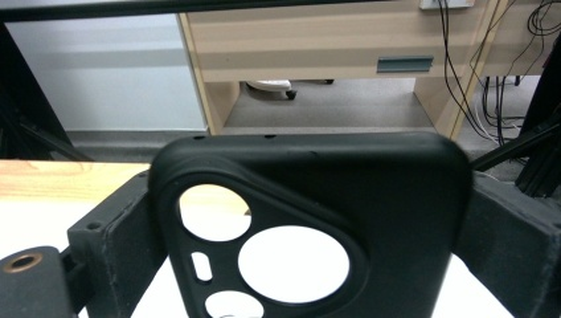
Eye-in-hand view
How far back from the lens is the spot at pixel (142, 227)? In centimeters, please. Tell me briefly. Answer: Looking through the camera, the spot at pixel (142, 227) is about 7.3 cm away.
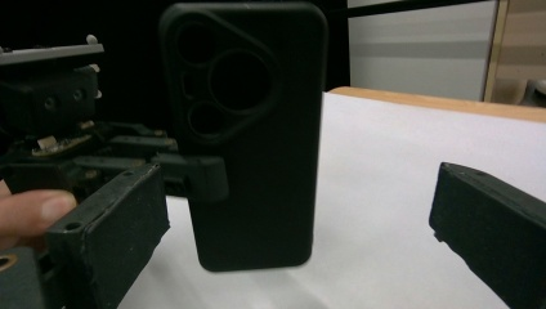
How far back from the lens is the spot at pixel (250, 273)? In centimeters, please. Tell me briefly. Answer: Looking through the camera, the spot at pixel (250, 273) is about 23.9 cm away.
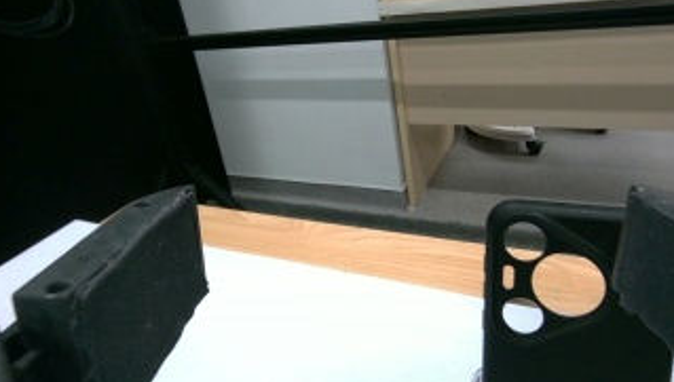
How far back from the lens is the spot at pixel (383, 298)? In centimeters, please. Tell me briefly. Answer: Looking through the camera, the spot at pixel (383, 298) is about 39.3 cm away.
